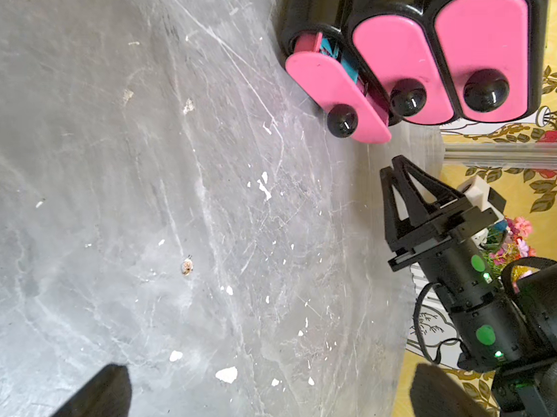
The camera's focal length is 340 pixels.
Query: Between the point at column 96, row 4 and the point at column 483, row 14, what's closest to the camera?
Result: The point at column 96, row 4.
Query: What's the distance to the point at column 113, row 412 from the camera position? No need to be exact. Say it as you would aloud.
Result: Nine centimetres.
Query: Please estimate how far the point at column 96, row 4 lies from the point at column 3, row 252. No need to be exact. Say it as you would aloud.
Result: Thirteen centimetres.
Query: From this vantage point, how far off is the point at column 3, row 252? No need to be exact. Say it as you would aloud.
Result: Fifteen centimetres.
Query: What distance is the point at column 81, row 300 from the camera at? No need to be exact. Say it as you would aloud.
Result: Eighteen centimetres.
Query: Work out how far the point at column 43, row 52 is from the camera's viewpoint. No need to be exact. Say it as you would aloud.
Result: Fifteen centimetres.
Query: In this picture, how far from the camera is the point at column 78, row 197? No need to be exact. Say it as you would aloud.
Result: Seventeen centimetres.
